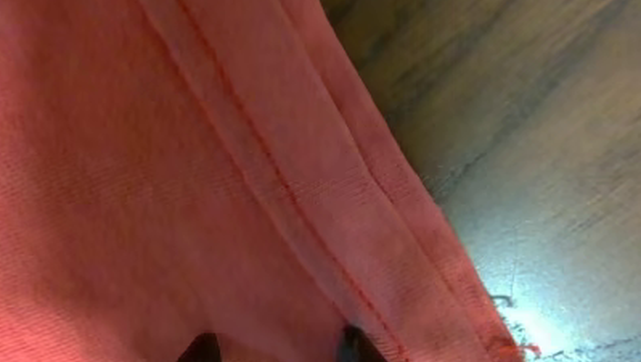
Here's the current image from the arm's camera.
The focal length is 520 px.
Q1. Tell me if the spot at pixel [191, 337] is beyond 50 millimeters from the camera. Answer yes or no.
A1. yes

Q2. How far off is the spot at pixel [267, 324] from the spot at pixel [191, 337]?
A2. Somewhere around 15 millimeters.

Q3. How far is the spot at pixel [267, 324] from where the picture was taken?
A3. It's roughly 93 millimeters from the lens.

